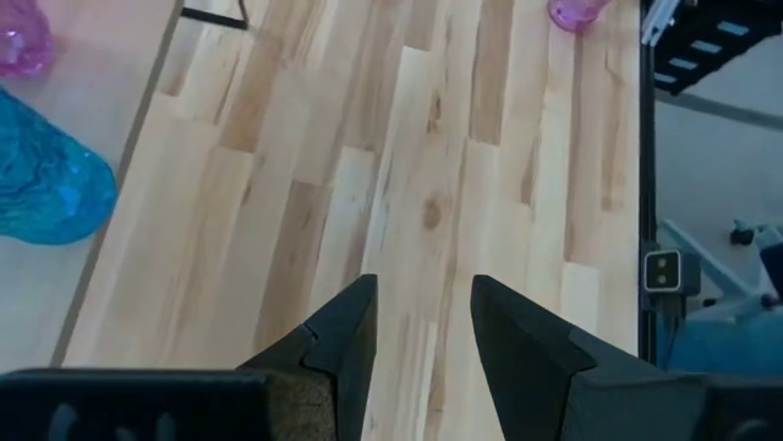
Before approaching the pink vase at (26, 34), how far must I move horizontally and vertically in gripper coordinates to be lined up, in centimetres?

22.7 cm to the left, then 8.1 cm up.

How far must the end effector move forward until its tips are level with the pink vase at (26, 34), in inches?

Roughly 6.2 in.

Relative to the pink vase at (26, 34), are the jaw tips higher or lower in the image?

Lower.

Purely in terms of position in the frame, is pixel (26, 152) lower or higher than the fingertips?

Higher.

